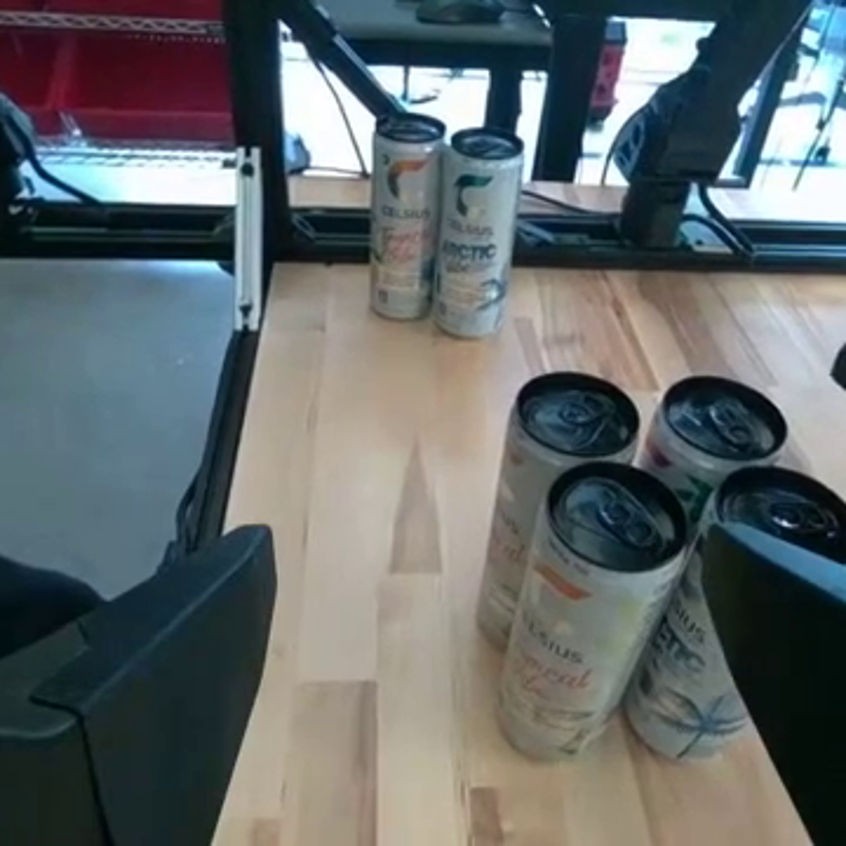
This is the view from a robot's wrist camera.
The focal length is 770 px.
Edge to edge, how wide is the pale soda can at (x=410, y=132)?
5.2 cm
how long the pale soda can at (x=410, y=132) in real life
I'd guess 16.0 cm.
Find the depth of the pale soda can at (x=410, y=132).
55.5 cm from the camera.
